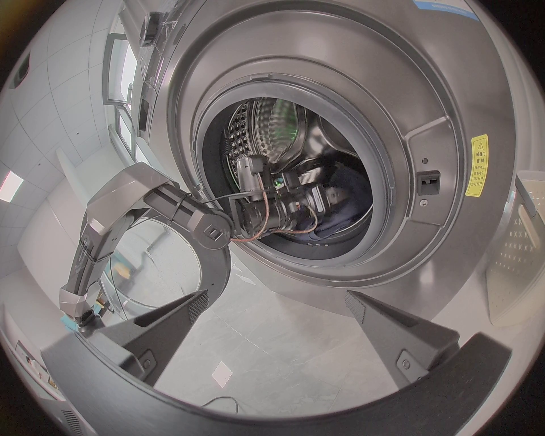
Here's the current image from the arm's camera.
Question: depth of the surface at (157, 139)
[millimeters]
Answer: Somewhere near 255 millimeters.

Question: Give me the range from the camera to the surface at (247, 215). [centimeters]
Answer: Depth: 22.0 centimeters.

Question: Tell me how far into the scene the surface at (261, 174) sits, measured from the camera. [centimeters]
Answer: Its depth is about 22.2 centimeters.

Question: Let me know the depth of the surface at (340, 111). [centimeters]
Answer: Roughly 9.5 centimeters from the viewpoint.

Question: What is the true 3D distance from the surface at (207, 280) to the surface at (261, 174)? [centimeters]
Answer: It comes to 32.4 centimeters.

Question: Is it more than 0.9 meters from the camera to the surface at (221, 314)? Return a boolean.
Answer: False

